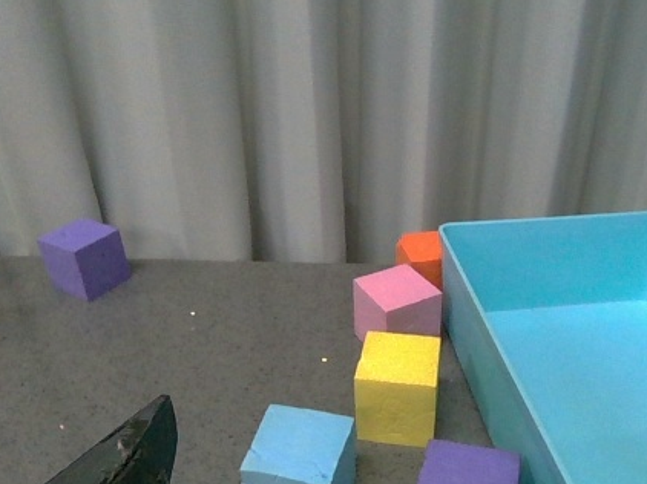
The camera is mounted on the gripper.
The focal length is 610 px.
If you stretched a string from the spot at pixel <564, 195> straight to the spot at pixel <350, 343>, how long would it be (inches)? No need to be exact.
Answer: approx 12 in
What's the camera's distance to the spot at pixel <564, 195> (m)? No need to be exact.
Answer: I'd estimate 0.69 m.
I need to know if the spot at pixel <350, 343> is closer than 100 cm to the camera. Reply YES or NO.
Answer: YES
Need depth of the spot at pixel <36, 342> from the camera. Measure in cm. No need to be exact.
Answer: Around 61 cm.
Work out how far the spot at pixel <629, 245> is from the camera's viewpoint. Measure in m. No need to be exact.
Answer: The depth is 0.59 m.
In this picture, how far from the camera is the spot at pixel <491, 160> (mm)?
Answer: That's 707 mm.
